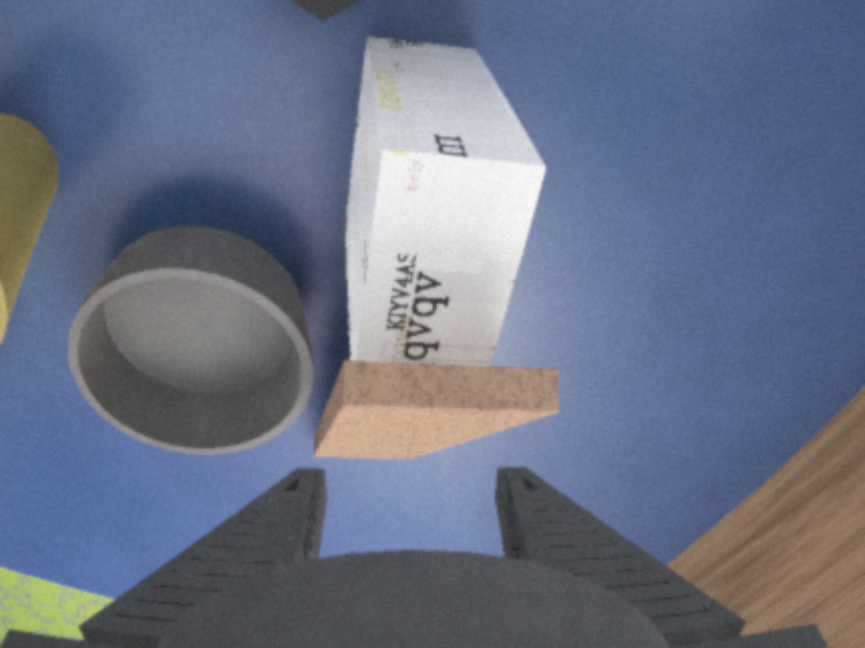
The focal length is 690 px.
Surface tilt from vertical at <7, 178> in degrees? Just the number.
7

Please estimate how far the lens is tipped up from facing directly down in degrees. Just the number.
40

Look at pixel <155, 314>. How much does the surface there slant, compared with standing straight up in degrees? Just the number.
90

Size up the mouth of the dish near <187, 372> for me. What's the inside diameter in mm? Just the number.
109

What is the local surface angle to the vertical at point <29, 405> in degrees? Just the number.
90

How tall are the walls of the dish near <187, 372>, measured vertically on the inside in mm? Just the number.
37

